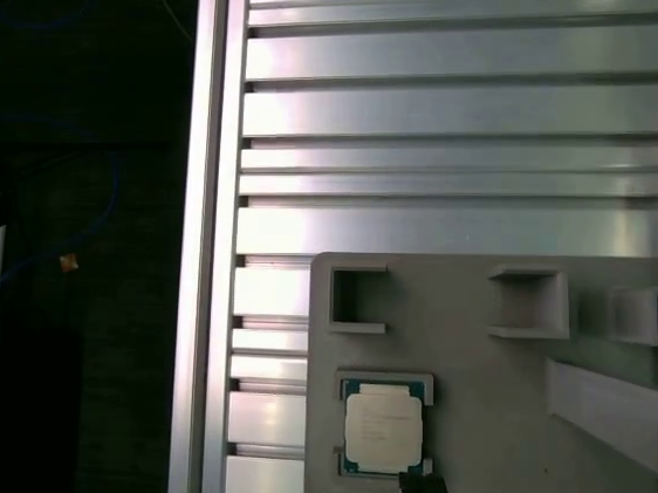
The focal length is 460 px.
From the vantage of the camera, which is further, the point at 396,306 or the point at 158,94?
the point at 158,94

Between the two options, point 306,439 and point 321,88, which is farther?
point 321,88

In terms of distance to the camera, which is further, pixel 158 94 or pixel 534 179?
pixel 158 94

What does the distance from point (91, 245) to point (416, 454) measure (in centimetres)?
119.8

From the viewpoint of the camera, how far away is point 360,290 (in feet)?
0.93

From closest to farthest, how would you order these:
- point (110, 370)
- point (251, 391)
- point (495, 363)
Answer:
point (495, 363), point (251, 391), point (110, 370)

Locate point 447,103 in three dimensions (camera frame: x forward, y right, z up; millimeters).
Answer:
(298, 76, 91)

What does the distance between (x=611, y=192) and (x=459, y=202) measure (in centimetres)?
9.1

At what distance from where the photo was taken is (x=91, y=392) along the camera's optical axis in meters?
1.17

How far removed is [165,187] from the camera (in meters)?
1.23

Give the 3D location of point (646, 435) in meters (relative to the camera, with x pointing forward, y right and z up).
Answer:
(0.158, 0.111, -0.066)

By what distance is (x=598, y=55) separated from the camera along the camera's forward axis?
0.947 ft

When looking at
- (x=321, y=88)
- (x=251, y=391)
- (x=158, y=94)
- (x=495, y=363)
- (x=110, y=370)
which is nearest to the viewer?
(x=495, y=363)

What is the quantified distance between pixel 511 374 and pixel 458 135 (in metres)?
0.15

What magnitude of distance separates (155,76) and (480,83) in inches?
46.85

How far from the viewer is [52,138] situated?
1293mm

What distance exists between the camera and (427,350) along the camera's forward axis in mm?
273

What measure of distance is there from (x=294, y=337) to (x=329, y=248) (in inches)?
2.38

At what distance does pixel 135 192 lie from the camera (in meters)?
1.24

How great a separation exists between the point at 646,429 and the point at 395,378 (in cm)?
13.0

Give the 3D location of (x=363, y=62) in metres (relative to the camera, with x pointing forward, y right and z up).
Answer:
(0.307, 0.023, 0.121)

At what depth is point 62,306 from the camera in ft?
3.99

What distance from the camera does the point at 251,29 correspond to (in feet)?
1.06
